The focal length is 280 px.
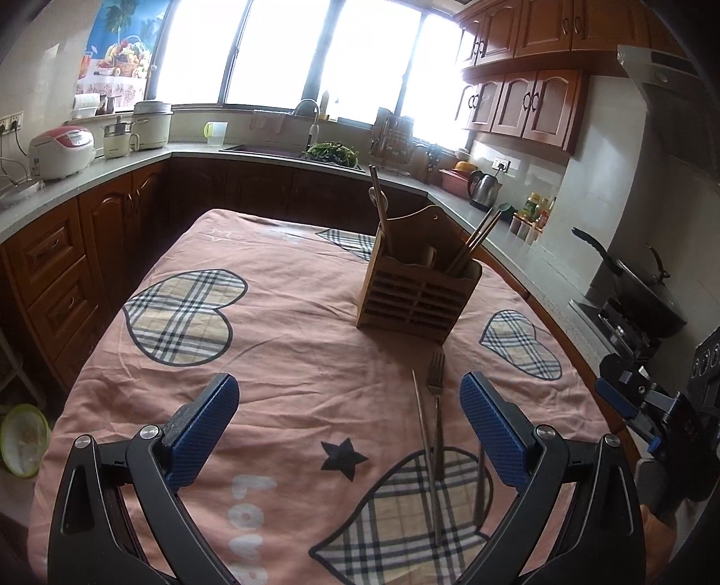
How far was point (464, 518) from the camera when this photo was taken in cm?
18.4

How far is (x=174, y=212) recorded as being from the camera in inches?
51.08

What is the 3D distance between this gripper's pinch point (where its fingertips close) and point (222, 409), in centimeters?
6.1

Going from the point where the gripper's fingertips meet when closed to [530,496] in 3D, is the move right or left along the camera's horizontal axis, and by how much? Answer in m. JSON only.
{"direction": "right", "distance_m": 0.043}

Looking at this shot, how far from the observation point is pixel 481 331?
461mm

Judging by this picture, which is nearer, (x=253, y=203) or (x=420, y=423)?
(x=420, y=423)

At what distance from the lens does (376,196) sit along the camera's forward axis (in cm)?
34.0

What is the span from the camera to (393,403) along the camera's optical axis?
11.57 inches

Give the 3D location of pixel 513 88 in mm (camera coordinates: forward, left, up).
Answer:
(964, -888, 1102)

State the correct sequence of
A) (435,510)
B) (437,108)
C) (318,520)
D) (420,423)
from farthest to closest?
1. (437,108)
2. (420,423)
3. (435,510)
4. (318,520)

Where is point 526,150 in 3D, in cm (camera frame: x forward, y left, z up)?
(117.8, -102.7, 82.8)

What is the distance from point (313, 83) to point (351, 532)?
88.08 inches

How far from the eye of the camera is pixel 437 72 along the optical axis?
155.0 centimetres

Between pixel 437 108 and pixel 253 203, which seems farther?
pixel 437 108

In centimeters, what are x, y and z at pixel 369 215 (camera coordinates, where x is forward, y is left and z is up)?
(144.1, -12.3, 42.4)

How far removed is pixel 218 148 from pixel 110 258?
2.833ft

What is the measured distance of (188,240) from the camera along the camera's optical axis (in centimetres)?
47.7

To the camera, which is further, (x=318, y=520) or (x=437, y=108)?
(x=437, y=108)

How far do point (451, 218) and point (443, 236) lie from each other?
33.05 inches

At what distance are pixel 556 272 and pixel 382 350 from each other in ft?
2.821

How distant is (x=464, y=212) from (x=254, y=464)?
1283 millimetres

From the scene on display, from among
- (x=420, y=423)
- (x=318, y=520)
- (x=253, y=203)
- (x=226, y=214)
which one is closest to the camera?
(x=318, y=520)

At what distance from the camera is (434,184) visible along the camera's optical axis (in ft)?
5.729

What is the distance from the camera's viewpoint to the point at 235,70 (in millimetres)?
1447

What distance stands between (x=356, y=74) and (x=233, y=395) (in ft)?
7.263

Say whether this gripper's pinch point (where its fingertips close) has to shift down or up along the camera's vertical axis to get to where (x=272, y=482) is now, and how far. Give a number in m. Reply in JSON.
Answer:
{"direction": "down", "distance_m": 0.122}

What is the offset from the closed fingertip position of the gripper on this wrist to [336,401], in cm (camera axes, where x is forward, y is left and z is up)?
(14.9, 1.0, -7.7)
